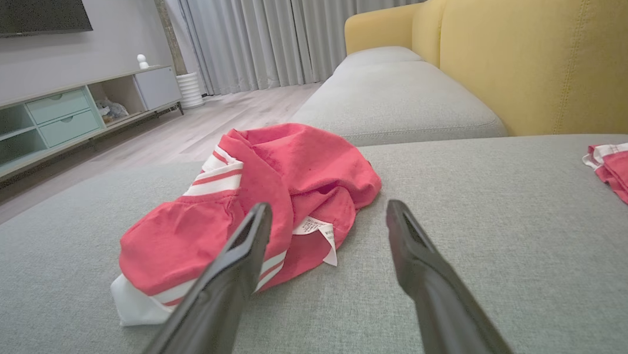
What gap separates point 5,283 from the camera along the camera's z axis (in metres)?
0.299

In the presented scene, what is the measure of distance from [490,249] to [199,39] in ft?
14.438

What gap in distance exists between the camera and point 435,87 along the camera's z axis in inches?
34.06

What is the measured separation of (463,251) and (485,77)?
0.808 m

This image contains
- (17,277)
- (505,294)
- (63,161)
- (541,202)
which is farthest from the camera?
(63,161)

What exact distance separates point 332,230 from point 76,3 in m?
3.175

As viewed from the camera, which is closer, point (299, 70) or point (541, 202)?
point (541, 202)

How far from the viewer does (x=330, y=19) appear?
3.486m

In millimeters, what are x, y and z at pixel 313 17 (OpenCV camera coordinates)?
(-9, -1907, 3510)

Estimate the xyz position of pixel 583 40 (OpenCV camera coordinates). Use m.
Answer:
(0.462, -0.234, 0.467)

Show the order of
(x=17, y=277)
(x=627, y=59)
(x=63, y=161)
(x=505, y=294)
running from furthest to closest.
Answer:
1. (x=63, y=161)
2. (x=627, y=59)
3. (x=17, y=277)
4. (x=505, y=294)

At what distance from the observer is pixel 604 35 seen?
1.468 feet

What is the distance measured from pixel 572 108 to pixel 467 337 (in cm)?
66.3

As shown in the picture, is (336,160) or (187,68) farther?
(187,68)

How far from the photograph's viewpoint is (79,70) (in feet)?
7.969

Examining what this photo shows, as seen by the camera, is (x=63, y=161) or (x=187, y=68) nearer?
(x=63, y=161)

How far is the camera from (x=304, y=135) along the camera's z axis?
0.289 metres

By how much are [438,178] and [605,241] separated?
15.3 cm

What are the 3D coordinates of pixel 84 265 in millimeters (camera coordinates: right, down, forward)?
(-239, 92, 299)

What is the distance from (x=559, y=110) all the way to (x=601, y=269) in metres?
0.473

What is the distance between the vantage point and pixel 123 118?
2525 mm

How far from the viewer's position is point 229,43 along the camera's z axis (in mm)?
3819

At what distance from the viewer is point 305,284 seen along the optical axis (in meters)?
0.226
